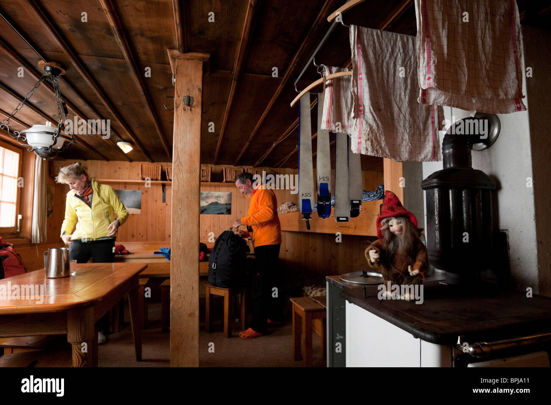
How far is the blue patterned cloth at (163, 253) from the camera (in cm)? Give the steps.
Edge pixels: (153, 253), (170, 253)
Actual size ≈ 23.8 cm
Size in pixels = 170 - 153 = 17 px
Focal length ≈ 310 px
Distance = focal length × actual size / size in pixels = 310 × 23.8 / 17 = 434.0 cm
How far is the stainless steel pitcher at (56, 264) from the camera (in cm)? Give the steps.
Edge pixels: (56, 248), (56, 278)
Actual size ≈ 20.0 cm
Size in pixels = 278 - 248 = 30 px
Distance = focal length × actual size / size in pixels = 310 × 20.0 / 30 = 206.7 cm
